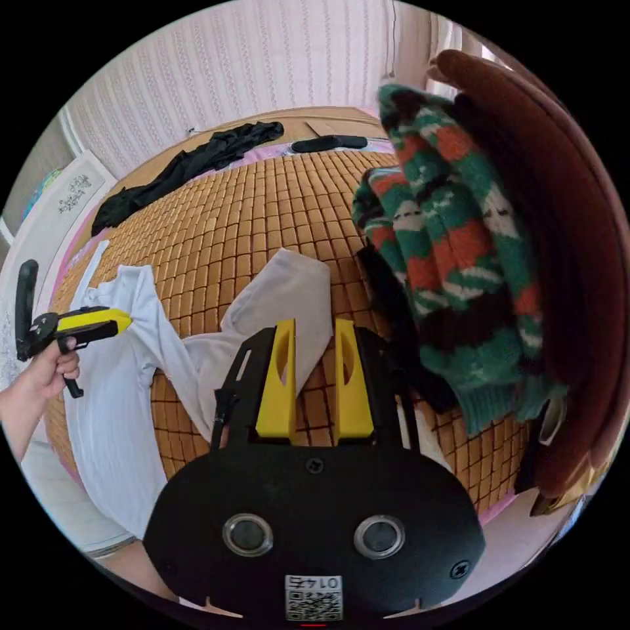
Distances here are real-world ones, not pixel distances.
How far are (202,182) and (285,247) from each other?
370mm

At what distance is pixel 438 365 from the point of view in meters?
0.112

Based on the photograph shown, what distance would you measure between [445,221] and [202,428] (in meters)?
0.289

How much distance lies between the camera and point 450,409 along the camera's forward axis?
16.3 cm

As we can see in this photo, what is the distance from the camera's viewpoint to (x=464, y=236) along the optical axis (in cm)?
7.7

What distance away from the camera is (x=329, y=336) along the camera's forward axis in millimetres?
202

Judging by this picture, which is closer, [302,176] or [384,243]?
[384,243]

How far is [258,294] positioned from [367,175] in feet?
0.624

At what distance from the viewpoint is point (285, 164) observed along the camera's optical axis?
34.0 centimetres

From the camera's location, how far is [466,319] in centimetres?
8.3

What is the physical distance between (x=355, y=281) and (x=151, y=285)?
0.328 m

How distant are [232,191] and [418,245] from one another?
1.260ft

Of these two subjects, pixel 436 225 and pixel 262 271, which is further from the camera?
pixel 262 271

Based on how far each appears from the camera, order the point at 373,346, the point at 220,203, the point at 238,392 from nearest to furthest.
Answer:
the point at 238,392
the point at 373,346
the point at 220,203

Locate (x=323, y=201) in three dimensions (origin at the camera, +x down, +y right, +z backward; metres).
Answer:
(-0.207, 0.015, -0.280)

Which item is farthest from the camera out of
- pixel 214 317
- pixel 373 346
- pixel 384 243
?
pixel 214 317

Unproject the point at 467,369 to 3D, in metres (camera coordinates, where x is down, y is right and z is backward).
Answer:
(0.029, 0.090, -0.085)

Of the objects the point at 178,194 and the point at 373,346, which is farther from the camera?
the point at 178,194

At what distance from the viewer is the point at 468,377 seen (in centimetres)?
8.6

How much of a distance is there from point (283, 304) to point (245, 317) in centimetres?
4.8

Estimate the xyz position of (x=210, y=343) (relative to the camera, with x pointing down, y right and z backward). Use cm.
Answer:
(2.7, -12.5, -20.0)

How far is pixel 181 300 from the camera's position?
228mm

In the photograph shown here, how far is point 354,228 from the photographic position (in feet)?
0.840
